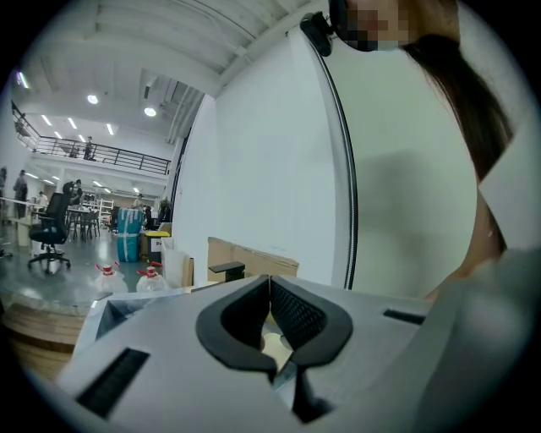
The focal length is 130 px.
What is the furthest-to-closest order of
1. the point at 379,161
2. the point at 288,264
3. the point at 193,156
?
1. the point at 193,156
2. the point at 379,161
3. the point at 288,264

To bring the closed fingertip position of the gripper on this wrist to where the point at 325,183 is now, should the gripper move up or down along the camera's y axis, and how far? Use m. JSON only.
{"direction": "up", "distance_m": 0.131}

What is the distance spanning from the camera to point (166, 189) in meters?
4.774

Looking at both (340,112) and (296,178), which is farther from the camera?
(340,112)

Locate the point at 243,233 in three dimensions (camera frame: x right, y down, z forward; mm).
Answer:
(-108, 81, 523)

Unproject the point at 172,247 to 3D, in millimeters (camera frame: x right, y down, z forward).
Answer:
(-1593, 537, 1752)

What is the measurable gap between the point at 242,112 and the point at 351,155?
73.9 centimetres

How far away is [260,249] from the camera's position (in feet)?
1.451

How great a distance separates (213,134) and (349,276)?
143.4 cm

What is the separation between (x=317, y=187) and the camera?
30.7 centimetres

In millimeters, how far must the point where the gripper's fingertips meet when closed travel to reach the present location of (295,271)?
235

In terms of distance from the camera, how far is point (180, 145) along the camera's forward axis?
495.2 centimetres

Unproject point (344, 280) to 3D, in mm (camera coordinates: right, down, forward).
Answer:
(281, 248, 407)

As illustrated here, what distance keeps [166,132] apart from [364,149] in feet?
25.045

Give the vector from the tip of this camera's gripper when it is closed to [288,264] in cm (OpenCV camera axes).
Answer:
(4.3, 8.0, 21.7)

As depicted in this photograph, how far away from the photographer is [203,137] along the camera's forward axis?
1.279 meters

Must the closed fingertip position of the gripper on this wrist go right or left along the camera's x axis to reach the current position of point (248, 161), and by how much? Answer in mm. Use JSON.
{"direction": "left", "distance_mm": 103}

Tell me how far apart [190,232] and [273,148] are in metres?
1.096

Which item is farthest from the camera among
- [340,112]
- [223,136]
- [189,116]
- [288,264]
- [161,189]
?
[161,189]

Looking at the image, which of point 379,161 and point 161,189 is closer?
point 379,161

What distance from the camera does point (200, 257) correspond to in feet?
2.813

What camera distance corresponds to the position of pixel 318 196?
0.304 metres

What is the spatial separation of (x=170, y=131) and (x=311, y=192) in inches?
290.33

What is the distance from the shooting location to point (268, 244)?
1.377 ft

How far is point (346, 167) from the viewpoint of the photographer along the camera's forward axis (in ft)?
1.425

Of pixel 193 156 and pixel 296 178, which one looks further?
pixel 193 156

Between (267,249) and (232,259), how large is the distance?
0.196 m
